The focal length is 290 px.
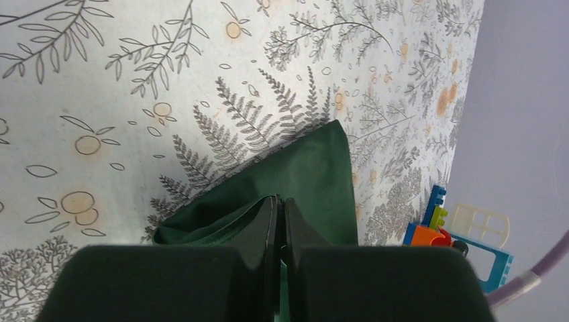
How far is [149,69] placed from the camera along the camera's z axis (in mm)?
126

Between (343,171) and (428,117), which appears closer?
(343,171)

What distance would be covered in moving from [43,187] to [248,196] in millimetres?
96

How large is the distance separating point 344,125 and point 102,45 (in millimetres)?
179

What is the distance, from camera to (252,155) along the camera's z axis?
7.02 inches

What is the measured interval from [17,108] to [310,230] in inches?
4.28

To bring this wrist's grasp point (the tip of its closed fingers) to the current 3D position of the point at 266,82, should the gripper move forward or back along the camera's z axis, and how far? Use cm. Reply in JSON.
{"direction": "forward", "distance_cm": 2.4}

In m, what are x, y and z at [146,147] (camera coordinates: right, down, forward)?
(-0.064, -0.007, 0.132)

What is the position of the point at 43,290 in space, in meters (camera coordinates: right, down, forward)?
(-0.098, 0.051, 0.116)

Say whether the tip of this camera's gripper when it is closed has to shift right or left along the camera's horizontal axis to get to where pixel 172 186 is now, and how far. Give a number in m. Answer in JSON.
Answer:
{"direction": "left", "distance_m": 0.055}

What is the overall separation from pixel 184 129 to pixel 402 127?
0.26 meters

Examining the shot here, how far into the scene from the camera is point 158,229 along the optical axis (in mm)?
144

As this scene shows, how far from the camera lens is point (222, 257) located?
34mm

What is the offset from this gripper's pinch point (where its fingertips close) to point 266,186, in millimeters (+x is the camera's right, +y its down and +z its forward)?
(-10, -5, 32)

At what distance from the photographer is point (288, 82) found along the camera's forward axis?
0.19 meters

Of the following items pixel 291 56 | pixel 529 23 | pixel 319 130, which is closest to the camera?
pixel 291 56

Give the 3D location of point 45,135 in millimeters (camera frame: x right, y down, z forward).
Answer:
(-89, -11, 105)

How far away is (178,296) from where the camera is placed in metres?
0.03

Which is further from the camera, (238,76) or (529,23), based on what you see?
(529,23)

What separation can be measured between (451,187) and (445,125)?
0.20m

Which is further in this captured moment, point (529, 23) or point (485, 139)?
point (485, 139)

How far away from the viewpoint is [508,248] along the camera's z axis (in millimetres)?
543

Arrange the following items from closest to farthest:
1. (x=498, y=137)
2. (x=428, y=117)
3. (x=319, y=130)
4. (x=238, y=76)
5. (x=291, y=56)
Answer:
(x=238, y=76)
(x=291, y=56)
(x=319, y=130)
(x=428, y=117)
(x=498, y=137)

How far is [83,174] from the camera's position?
117mm

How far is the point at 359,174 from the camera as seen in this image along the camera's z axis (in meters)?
0.28

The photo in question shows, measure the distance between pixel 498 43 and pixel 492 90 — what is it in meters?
0.08

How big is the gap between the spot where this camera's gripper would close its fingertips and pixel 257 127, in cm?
5.2
